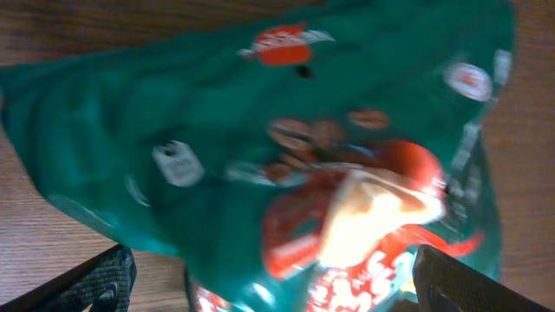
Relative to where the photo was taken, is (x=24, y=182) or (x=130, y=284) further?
(x=24, y=182)

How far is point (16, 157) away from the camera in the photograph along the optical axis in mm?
143

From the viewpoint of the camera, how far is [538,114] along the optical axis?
21.6cm

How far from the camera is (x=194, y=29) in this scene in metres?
0.146

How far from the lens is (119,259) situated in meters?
0.086

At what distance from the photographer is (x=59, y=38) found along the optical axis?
134mm

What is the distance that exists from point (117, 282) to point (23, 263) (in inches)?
4.74

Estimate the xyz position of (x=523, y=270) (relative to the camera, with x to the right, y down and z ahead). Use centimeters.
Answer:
(23.5, 11.0, 26.4)

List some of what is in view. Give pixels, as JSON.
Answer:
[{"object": "pouch", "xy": [217, 148]}]

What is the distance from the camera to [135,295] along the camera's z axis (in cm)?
17.9

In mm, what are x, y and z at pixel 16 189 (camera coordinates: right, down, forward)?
(-136, 18, 147)

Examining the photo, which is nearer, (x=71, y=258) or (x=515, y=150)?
(x=71, y=258)

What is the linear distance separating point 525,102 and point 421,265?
7.85 inches

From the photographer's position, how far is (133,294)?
178mm

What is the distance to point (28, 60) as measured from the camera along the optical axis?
133 mm

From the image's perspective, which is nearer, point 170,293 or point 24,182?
point 24,182

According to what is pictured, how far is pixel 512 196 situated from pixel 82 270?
297 mm

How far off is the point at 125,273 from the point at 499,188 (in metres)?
0.269
